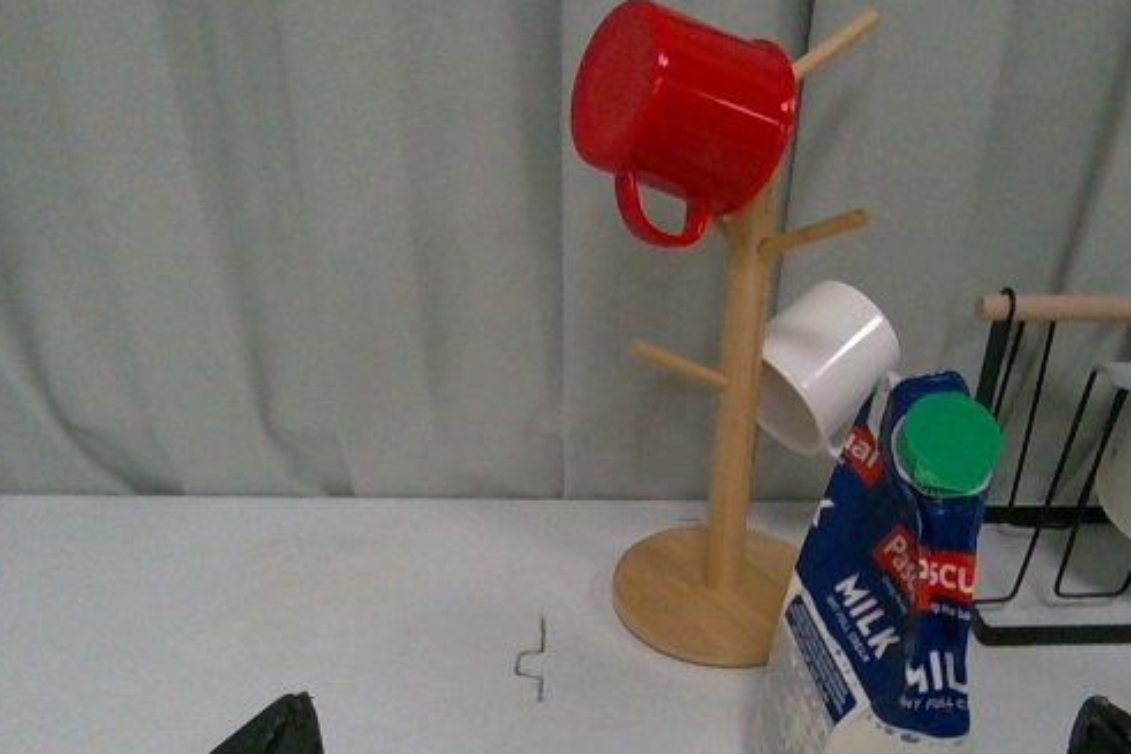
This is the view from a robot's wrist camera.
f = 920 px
If the image is cropped to the columns between its right edge and the cup's center, is the green cap at (950, 439)'s center inside the crop?

yes

Which should you avoid if you want the smaller object, the green cap at (950, 439) or the cup?

the cup

If you wanted to hide one of these under the other, which would go on top, the green cap at (950, 439) or the cup?

the cup

Zoomed in at the bottom of this image and scrolling up, which of the cup or the green cap at (950, 439) comes into view first?

the green cap

Assuming grippers parked at each side edge of the image and the closer one picks things up, will the left gripper pick up the green cap at (950, 439)?

no

If the items were numbered upward starting from the bottom of the picture, which of the cup or the green cap at (950, 439) gets the smaller number?

the green cap

